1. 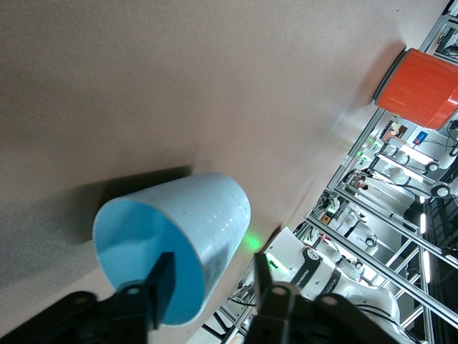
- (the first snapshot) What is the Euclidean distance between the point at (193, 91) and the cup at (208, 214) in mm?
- 72 mm
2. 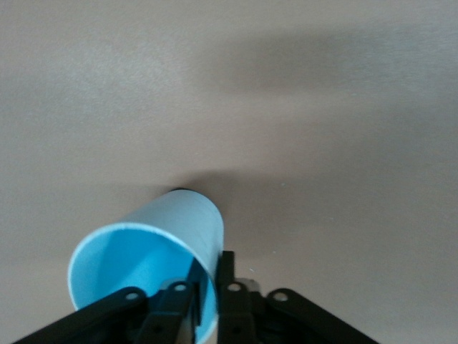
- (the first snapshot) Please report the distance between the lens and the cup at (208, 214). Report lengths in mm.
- 147 mm
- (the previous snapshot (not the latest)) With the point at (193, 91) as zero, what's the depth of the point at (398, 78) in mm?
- 628 mm
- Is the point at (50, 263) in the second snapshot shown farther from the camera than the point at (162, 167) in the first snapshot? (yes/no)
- Yes
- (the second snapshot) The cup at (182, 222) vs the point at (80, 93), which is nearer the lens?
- The cup at (182, 222)
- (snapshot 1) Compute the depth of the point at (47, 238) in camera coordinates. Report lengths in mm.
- 136 mm
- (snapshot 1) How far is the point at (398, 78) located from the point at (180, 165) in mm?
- 833 mm
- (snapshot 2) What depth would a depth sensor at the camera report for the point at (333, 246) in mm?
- 219 mm
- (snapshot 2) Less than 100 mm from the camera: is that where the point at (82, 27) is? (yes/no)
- No
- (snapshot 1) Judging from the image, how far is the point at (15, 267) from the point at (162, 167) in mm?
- 90 mm
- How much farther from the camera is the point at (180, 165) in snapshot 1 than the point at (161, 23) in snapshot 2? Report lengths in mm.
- 27 mm
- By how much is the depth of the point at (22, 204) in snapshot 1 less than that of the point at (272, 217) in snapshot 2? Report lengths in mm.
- 97 mm
